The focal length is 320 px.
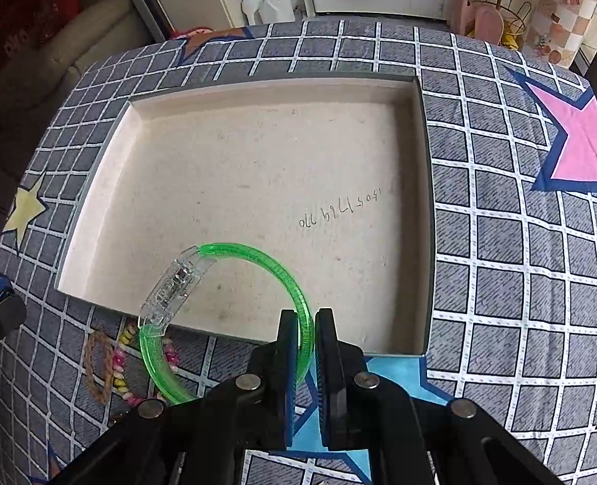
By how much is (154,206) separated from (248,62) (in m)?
0.189

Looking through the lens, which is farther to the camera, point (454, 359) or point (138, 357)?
point (138, 357)

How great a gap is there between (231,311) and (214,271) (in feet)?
0.106

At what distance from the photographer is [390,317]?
19.3cm

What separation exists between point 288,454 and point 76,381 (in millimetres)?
202

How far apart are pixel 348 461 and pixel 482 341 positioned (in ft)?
0.385

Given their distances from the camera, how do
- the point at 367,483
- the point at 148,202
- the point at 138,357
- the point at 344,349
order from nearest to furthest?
the point at 344,349 → the point at 367,483 → the point at 138,357 → the point at 148,202

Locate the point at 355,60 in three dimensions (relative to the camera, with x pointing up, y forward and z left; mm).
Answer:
(185, 281, -57)

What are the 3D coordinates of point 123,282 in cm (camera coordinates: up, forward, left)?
(-3.4, 24.0, 14.9)

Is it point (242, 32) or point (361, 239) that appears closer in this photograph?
point (361, 239)

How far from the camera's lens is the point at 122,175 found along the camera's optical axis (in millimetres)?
283

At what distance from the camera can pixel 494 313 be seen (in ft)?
0.595

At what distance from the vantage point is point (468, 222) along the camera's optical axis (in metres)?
0.206

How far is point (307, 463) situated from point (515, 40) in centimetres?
138.0

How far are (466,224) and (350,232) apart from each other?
0.087 m

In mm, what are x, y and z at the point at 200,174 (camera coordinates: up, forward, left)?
(58, 259, 84)

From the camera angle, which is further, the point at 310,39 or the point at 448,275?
the point at 310,39

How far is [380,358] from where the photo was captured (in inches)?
7.38

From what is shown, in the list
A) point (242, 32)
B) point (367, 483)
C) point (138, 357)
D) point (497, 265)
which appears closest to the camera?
point (367, 483)

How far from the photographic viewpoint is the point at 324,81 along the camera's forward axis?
242 mm

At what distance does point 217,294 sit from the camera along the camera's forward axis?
8.64 inches

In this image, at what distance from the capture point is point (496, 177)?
21.1 cm

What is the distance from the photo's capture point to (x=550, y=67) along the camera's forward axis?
0.237 metres
